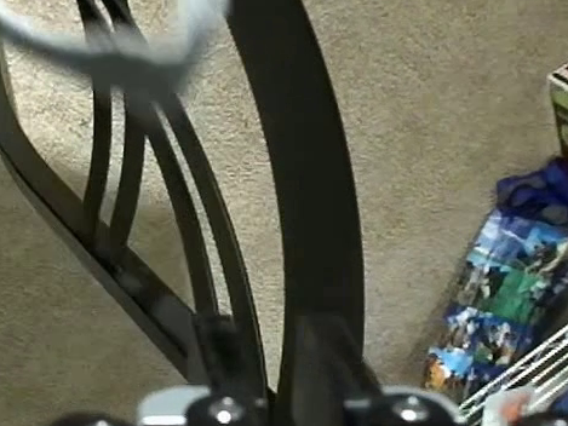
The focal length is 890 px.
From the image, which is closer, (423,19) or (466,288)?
(423,19)

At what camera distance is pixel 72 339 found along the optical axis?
1414 millimetres

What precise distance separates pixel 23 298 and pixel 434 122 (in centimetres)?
71.5

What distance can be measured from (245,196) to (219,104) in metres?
0.173

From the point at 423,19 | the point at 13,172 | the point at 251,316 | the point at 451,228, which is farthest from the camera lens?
the point at 451,228

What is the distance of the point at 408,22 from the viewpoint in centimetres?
139.9

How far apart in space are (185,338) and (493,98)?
1.124 m

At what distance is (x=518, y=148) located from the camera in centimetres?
162.4

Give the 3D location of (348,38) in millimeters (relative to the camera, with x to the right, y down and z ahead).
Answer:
(87, -253, 1368)

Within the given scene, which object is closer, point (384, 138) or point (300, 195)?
point (300, 195)

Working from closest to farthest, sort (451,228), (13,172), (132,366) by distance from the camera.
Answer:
(13,172), (132,366), (451,228)

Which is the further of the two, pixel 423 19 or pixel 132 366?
pixel 132 366

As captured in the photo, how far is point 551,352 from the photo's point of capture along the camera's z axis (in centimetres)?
165.2

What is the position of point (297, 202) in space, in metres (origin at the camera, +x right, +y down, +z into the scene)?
(0.004, -0.004, 0.351)

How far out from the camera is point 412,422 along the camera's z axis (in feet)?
0.421

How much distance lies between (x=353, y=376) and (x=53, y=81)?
1120 millimetres

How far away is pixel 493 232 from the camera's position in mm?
1681

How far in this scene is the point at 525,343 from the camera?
5.781 feet

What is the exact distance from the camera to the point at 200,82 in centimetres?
129.5

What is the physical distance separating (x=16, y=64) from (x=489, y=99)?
77.6 centimetres

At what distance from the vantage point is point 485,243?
1.685 metres

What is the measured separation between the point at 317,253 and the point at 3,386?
116.9 centimetres

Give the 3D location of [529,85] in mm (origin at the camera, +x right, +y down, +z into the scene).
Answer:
(385, -201, 1562)
